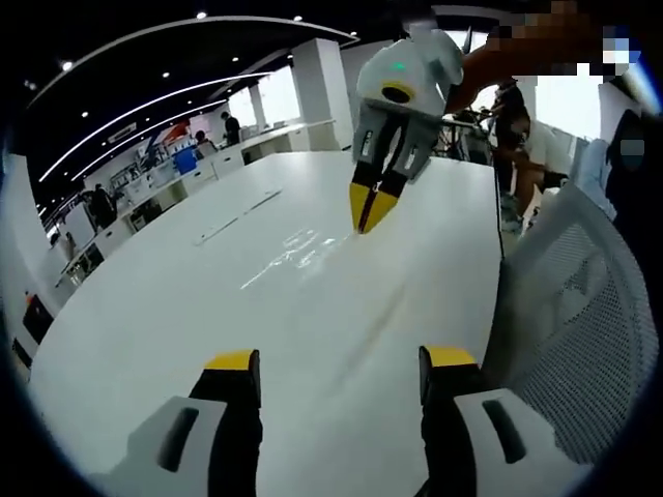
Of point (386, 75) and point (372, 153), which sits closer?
point (386, 75)

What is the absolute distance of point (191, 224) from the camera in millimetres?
577

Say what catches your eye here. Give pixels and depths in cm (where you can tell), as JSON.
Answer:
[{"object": "mesh chair", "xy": [580, 311]}, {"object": "clear plastic zip bag", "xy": [297, 254]}, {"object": "white table", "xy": [155, 311], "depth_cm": 29.4}]

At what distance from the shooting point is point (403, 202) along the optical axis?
1.487 feet

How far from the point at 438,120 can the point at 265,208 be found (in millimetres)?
485

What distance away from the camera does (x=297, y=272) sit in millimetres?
327

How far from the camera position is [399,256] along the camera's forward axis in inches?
12.56

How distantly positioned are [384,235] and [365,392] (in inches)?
10.07

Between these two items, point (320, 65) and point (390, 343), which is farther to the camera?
point (320, 65)

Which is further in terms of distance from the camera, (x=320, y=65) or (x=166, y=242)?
(x=320, y=65)

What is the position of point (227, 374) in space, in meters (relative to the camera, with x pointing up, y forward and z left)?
(-0.055, 0.078, 0.049)

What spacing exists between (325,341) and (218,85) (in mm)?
6001

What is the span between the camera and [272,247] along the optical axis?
39.0 cm

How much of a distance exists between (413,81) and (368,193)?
0.112m

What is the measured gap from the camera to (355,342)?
0.221 meters

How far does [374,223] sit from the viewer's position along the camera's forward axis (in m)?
0.209

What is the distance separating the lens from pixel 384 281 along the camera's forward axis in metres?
0.285

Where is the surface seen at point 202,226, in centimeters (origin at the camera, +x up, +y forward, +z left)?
(7.2, 54.3, 38.8)
